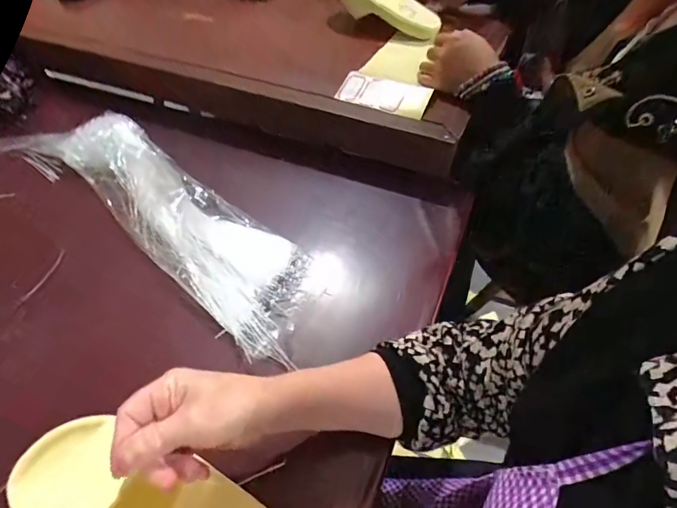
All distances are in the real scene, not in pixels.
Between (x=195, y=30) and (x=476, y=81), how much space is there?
710mm

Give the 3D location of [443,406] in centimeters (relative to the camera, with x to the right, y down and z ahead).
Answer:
(8.9, 13.0, 36.3)

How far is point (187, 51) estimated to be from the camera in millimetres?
1036

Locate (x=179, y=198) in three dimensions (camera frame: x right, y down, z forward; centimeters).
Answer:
(-20.9, -7.3, 56.2)

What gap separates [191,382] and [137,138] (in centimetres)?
47.0

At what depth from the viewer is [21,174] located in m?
0.653

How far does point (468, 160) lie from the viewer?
2.037 ft

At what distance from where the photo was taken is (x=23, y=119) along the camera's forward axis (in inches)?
29.85

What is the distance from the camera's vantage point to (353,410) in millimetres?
369

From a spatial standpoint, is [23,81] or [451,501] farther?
[23,81]

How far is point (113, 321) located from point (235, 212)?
0.656ft

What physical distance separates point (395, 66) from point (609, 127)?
1.273 ft

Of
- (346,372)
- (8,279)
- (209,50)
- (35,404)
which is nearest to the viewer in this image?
(346,372)

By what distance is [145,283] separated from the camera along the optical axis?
52.3 cm

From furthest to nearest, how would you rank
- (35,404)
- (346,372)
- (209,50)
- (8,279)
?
(209,50), (8,279), (35,404), (346,372)

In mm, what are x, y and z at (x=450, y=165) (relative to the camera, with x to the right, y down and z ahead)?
(168, -133, 644)

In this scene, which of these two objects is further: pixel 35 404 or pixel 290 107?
pixel 290 107

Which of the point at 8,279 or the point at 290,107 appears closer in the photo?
the point at 8,279

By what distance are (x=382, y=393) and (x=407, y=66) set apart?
54.7 centimetres

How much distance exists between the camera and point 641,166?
45.1 centimetres

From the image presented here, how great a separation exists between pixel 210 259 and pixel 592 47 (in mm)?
596

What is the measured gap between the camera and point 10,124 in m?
0.757

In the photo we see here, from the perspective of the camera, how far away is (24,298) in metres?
0.514
